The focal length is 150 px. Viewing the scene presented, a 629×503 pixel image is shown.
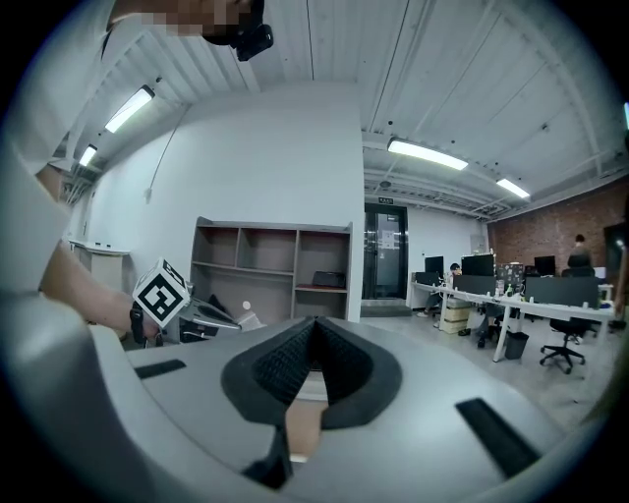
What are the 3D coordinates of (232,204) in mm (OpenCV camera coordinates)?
(-550, -271, 868)

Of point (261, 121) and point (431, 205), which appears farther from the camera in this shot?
point (431, 205)

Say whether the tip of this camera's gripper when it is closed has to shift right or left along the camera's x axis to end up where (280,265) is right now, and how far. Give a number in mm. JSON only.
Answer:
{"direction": "left", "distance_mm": 199}

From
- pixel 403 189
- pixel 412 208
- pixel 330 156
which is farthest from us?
pixel 412 208

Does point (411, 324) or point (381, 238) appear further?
point (381, 238)

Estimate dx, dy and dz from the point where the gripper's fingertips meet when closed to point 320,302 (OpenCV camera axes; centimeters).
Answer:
(2.7, 24.8, 66.6)

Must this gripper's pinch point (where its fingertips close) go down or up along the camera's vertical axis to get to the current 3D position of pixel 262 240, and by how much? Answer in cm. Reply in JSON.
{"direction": "up", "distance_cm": 9.0}

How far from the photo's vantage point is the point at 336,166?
2.851 ft

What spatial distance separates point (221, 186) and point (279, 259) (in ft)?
2.222

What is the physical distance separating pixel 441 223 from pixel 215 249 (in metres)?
4.900

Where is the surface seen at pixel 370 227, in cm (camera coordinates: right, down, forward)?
(132.2, -48.1, 358.3)

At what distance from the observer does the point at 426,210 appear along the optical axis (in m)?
3.479

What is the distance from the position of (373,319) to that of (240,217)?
306.8cm

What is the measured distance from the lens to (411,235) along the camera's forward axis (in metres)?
3.438

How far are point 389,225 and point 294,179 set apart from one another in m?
3.350

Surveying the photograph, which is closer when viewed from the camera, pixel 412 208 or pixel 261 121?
pixel 261 121

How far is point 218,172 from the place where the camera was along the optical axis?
904 mm

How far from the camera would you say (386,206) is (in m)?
3.610

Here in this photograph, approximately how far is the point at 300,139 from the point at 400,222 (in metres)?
3.494

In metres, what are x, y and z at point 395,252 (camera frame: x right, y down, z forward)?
(1.969, 0.161, 3.477)

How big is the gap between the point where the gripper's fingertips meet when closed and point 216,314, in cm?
26.0

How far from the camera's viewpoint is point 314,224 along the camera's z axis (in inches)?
32.73

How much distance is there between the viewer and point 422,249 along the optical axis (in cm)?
337.5

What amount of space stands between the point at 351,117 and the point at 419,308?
405.6cm

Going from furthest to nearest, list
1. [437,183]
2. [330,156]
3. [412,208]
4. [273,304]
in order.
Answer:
[412,208] → [437,183] → [330,156] → [273,304]

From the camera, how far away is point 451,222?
3382 mm

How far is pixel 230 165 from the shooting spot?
35.62 inches
